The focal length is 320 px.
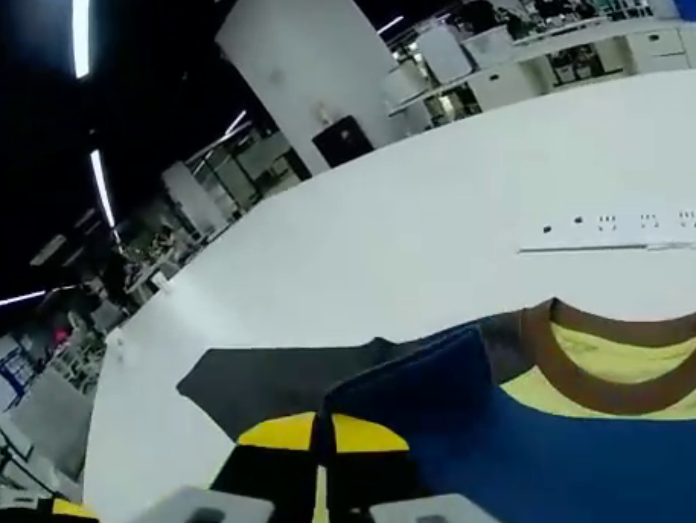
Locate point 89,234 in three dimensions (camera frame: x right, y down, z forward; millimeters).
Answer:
(-4578, -499, 4354)

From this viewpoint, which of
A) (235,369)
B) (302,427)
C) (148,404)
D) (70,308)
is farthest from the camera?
(70,308)

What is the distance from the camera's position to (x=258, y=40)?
240.2cm

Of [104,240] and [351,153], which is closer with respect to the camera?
[351,153]

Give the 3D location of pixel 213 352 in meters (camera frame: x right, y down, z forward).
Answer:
(-0.200, 0.140, 0.443)

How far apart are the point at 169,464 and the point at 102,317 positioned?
5448mm

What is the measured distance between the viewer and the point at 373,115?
2496 mm

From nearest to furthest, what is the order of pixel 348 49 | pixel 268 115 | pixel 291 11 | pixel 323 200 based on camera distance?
pixel 323 200
pixel 291 11
pixel 348 49
pixel 268 115

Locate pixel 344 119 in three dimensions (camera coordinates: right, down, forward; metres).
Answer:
(-0.006, -1.102, 2.337)

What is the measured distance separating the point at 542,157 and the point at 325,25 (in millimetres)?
2810

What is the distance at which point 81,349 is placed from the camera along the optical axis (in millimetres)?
3879

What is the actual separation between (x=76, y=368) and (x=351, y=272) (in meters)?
5.805

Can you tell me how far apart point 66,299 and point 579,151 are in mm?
6459

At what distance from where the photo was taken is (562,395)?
13.7cm

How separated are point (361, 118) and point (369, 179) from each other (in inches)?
76.98

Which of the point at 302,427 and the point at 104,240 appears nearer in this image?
the point at 302,427

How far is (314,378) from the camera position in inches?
10.84

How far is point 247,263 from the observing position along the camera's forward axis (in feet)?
2.474

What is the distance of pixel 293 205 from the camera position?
1.019m

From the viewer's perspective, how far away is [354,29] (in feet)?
8.184

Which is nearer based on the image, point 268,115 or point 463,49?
point 463,49

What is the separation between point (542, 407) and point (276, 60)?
308.9 centimetres

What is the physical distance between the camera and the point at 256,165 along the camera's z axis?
15.973 ft
